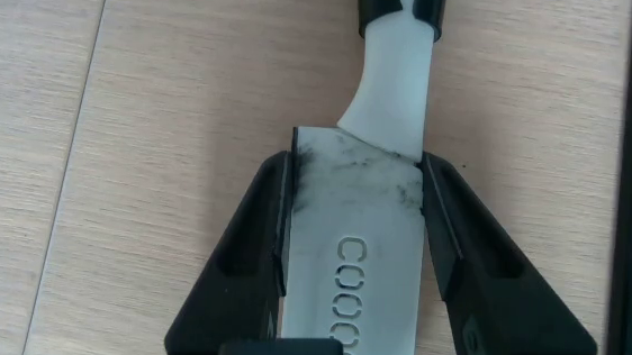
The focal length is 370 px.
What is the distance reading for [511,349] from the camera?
6.5 cm

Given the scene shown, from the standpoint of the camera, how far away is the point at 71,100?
0.459 feet

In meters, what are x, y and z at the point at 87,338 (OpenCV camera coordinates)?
(-0.082, 0.058, 0.133)

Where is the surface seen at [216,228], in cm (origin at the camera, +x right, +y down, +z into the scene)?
(-3.6, 1.9, 13.4)

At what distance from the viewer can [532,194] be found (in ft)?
0.428

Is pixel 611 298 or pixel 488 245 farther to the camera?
pixel 611 298

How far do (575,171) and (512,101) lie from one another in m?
0.035

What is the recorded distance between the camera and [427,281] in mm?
124

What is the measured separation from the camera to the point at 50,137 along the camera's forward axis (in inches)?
5.47

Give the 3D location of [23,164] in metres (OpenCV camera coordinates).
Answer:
(-0.109, -0.005, 0.138)

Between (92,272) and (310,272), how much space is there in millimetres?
82

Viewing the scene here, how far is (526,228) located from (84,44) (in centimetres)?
17.9

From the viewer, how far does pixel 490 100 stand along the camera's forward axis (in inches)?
5.24

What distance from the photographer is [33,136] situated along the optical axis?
139 millimetres

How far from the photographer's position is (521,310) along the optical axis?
72mm

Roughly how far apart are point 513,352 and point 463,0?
0.123 m

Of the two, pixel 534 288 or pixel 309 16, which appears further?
pixel 309 16

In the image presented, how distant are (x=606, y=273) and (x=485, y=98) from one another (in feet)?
0.253

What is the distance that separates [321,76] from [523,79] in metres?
0.076

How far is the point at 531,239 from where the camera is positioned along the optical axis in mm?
129
